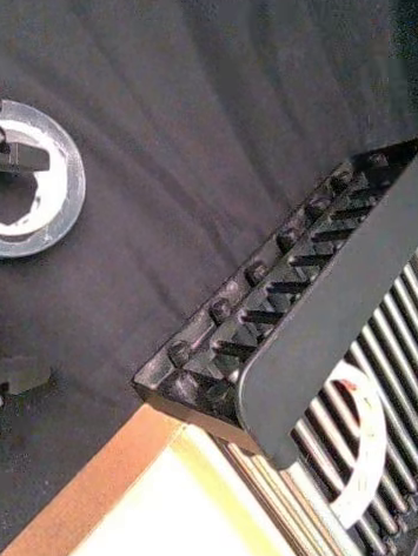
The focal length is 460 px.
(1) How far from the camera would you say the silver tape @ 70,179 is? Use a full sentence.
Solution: Relative to the camera, the silver tape @ 70,179 sits at a depth of 181 mm.
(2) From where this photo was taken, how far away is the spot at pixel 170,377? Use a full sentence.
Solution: By my estimate, the spot at pixel 170,377 is 209 mm from the camera.
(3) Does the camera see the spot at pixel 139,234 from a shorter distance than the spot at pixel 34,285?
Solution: nope
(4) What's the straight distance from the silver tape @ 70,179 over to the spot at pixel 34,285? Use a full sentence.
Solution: The direct distance between the silver tape @ 70,179 and the spot at pixel 34,285 works out to 48 mm.
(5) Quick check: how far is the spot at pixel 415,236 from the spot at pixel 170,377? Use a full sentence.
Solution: The segment joining the spot at pixel 415,236 and the spot at pixel 170,377 has a length of 125 mm.
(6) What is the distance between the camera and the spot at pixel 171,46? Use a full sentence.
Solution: The image puts the spot at pixel 171,46 at a depth of 238 mm.
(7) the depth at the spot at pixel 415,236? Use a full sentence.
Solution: The estimated depth of the spot at pixel 415,236 from the camera is 210 mm.
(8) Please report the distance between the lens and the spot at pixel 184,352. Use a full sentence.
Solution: In this image, the depth of the spot at pixel 184,352 is roughly 220 mm.
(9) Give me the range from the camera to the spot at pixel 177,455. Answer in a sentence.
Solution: The camera's distance to the spot at pixel 177,455 comes out to 228 mm.
